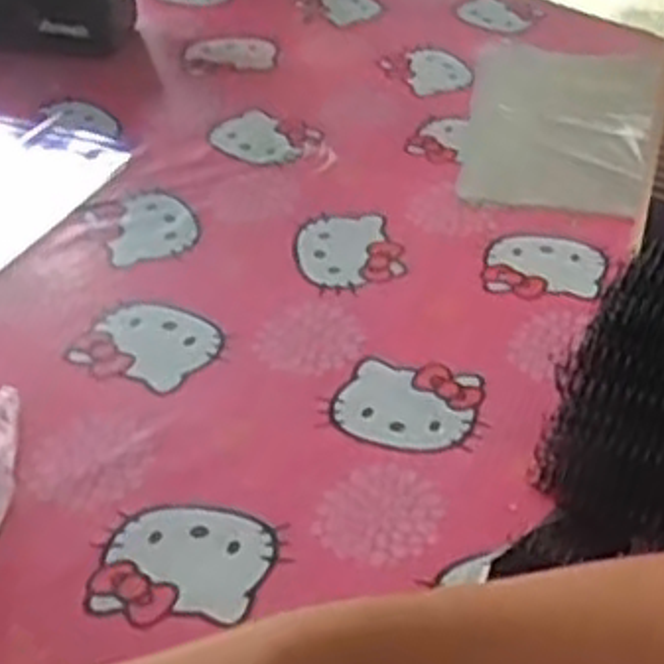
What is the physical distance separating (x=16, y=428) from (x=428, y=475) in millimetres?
219

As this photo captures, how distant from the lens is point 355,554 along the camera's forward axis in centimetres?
56.3

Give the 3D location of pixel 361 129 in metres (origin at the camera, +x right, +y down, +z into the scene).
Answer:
(0.023, -0.161, 0.891)

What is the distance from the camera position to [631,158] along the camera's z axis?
0.826 meters

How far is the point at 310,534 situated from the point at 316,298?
197 millimetres

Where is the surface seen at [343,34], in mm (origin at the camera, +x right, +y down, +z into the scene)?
(10, -274, 1030)

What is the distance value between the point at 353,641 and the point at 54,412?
347 millimetres

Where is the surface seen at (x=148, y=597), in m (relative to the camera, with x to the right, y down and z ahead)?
(-0.084, 0.123, 0.545)

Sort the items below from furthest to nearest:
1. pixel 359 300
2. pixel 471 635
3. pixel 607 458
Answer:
pixel 359 300 → pixel 607 458 → pixel 471 635

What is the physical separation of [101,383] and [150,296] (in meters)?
0.081

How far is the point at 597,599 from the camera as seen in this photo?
35.8 centimetres

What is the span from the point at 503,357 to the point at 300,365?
0.121 metres

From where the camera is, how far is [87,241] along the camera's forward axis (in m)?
0.772

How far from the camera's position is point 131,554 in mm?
567

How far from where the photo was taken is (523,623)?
1.141 feet

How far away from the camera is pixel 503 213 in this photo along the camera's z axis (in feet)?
2.600

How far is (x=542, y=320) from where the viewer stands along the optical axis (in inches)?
27.48

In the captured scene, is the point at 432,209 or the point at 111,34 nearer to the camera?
the point at 432,209

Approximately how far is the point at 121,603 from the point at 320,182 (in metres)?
0.380

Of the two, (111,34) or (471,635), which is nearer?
(471,635)

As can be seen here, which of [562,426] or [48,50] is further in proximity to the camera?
[48,50]

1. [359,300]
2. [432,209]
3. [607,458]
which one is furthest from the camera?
[432,209]

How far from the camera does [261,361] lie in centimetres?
68.0
